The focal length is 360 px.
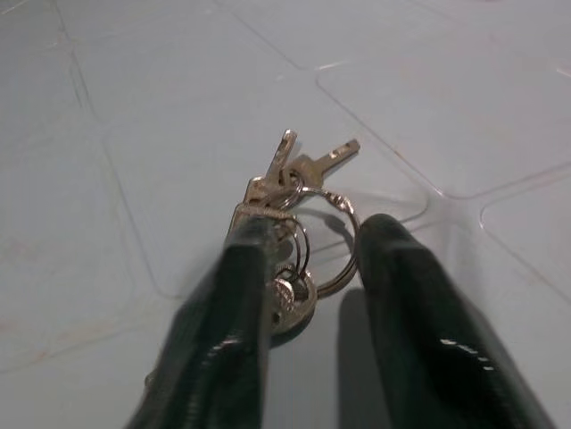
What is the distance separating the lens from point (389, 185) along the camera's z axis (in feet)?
0.45

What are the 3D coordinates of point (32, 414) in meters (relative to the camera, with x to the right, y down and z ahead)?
(-0.069, 0.054, 0.098)

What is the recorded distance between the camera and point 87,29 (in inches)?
10.01

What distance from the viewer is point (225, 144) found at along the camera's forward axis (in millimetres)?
161

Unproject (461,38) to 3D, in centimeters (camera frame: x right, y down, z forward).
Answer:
(9.9, -9.9, 20.4)

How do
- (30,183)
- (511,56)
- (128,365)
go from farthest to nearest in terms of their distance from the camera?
(511,56) > (30,183) > (128,365)

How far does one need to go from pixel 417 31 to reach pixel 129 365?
0.22m

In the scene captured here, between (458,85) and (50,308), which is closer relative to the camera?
(50,308)

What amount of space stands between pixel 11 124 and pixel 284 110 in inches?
5.64

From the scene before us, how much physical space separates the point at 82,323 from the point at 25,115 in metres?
0.14

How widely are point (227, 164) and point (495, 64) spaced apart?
0.15 metres

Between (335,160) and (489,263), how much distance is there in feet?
0.22

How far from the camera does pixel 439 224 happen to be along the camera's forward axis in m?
0.12

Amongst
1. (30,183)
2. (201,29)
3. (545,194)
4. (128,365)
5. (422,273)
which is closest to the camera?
(422,273)

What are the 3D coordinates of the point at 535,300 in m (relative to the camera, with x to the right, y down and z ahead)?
(0.071, 0.025, 0.104)

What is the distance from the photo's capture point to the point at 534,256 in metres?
0.11

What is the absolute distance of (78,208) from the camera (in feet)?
0.47

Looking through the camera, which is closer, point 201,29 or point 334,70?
point 334,70

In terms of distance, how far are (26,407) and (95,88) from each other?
166 mm

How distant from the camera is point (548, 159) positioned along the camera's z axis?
0.14 meters

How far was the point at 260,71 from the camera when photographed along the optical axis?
0.655ft

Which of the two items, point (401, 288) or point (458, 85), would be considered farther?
point (458, 85)

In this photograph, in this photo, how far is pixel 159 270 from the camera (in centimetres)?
12.2
